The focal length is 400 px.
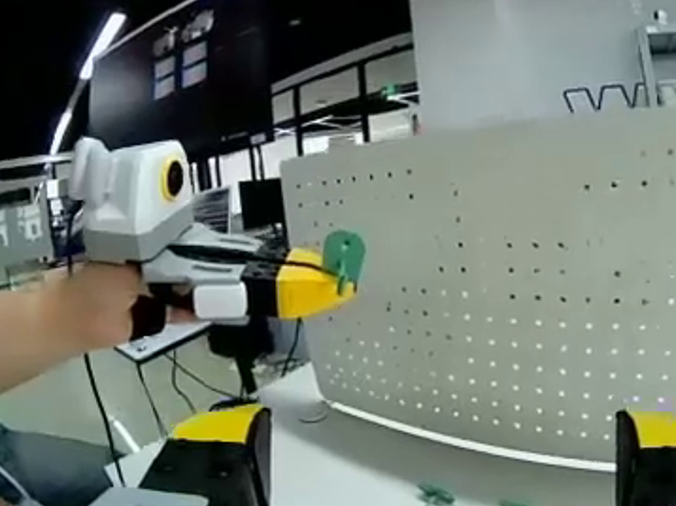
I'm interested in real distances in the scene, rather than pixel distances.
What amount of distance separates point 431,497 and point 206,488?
14.57 inches

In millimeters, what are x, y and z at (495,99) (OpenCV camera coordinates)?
(1072, -1089, 2497)

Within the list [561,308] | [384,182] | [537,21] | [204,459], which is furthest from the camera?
[537,21]

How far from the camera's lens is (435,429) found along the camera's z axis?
46.5 cm

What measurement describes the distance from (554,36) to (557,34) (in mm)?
33

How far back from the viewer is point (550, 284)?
327 millimetres

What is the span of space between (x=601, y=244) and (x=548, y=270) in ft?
0.184

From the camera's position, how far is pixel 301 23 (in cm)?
336.7

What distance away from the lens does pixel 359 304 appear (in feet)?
1.643

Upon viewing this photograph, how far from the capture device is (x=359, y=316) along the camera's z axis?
0.505 meters

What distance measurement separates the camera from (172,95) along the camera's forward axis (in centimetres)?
73.8

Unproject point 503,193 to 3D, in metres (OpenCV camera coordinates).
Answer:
(0.150, -0.054, 0.341)

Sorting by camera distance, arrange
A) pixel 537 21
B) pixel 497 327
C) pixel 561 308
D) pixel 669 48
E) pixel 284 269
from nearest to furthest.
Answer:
pixel 284 269 → pixel 561 308 → pixel 497 327 → pixel 669 48 → pixel 537 21

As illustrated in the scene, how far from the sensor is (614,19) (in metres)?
1.892

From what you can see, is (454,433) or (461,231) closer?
(461,231)

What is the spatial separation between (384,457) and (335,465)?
0.062 meters

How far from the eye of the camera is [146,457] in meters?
0.494

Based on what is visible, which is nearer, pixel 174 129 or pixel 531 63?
pixel 174 129

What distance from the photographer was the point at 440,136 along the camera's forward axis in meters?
0.372

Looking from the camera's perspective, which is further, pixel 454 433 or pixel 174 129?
pixel 174 129

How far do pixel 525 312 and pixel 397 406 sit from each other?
234mm

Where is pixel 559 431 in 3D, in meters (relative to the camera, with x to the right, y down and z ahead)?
(0.223, 0.198, 0.348)

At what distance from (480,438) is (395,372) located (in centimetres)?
13.4
